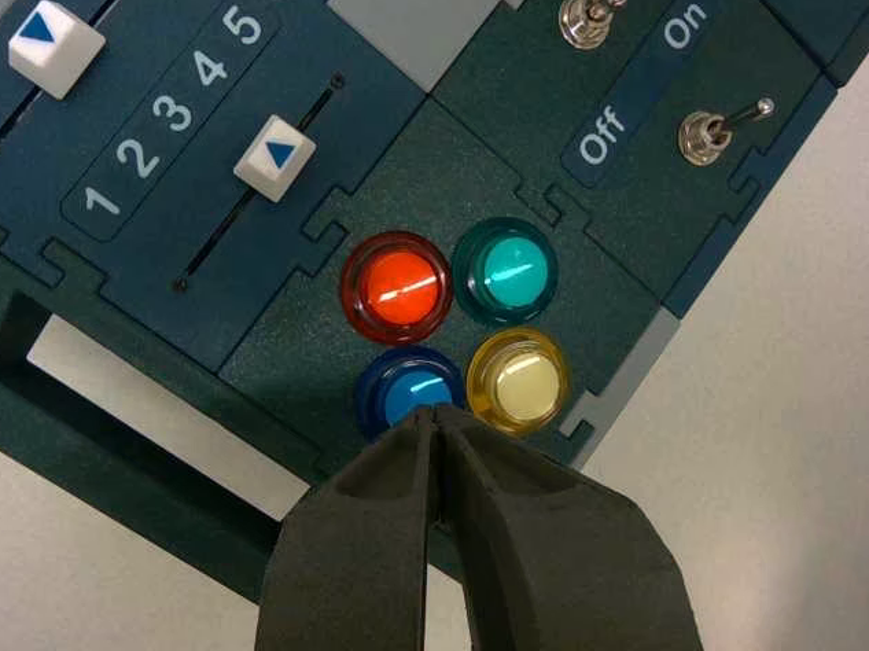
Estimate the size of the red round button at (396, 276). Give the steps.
Real size ≈ 3.3 cm
Edges: (396, 232), (396, 344)
Size in pixels = 344 - 232 = 112 px
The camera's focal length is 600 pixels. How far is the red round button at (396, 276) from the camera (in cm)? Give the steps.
Distance from the camera = focal length * real size / size in pixels = 600 * 3.3 / 112 = 17.7 cm
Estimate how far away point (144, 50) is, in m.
0.158
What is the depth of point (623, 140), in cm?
19.3
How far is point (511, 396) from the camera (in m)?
0.182
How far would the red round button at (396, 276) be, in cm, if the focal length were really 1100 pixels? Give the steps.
Distance from the camera = focal length * real size / size in pixels = 1100 * 3.3 / 112 = 32.4 cm
